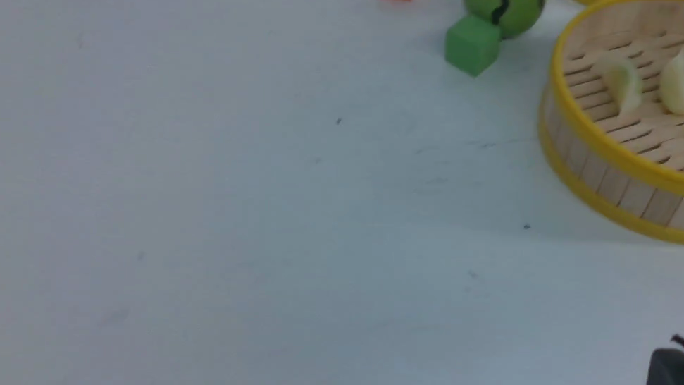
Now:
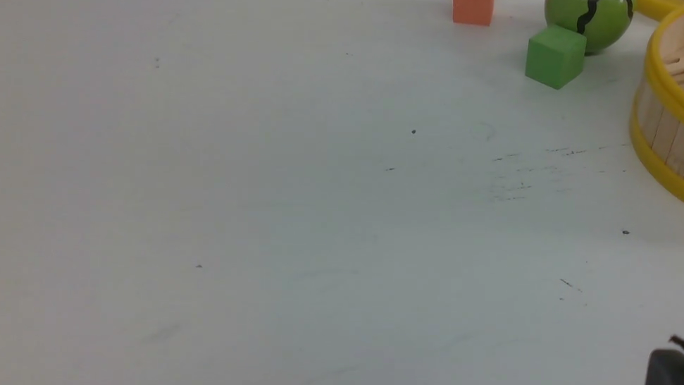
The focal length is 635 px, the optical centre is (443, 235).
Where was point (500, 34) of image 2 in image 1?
[422, 10]
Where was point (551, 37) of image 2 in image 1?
[467, 28]
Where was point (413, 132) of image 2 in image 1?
[337, 122]
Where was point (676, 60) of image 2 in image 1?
[581, 55]
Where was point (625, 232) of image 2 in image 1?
[527, 226]
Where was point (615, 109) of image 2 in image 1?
[526, 100]
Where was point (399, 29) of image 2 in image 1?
[324, 1]
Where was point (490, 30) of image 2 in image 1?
[412, 5]
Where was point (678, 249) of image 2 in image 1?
[568, 246]
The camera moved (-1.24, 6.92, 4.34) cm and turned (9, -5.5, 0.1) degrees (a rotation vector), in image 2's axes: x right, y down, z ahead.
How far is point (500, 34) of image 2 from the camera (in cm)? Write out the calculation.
Match in image 1: (422, 10)
Lens distortion: small
With the camera's turn undone = (422, 10) rotated by (-9, 5.5, -0.1) degrees = (482, 117)
Disparity in y = 117 − 34 = 83 px
Pixels from centre = 117 − 235 = -118 px
Depth = (focal length × move down − pixels from centre × move ahead) ÷ disparity = (635 × 6.92 − (-118) × 4.34) ÷ 83 = (4394.2 − (-512.12)) ÷ 83 = 4906.32 ÷ 83 = 59.1 cm
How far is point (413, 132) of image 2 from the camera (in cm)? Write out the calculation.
Match in image 1: (337, 122)
Lens distortion: small
With the camera's turn undone = (337, 122) rotated by (-9, 5.5, -0.1) degrees = (400, 224)
Disparity in y = 224 − 132 = 92 px
Pixels from centre = 224 − 235 = -11 px
Depth = (focal length × move down − pixels from centre × move ahead) ÷ disparity = (635 × 6.92 − (-11) × 4.34) ÷ 92 = (4394.2 − (-47.74)) ÷ 92 = 4441.94 ÷ 92 = 48.3 cm
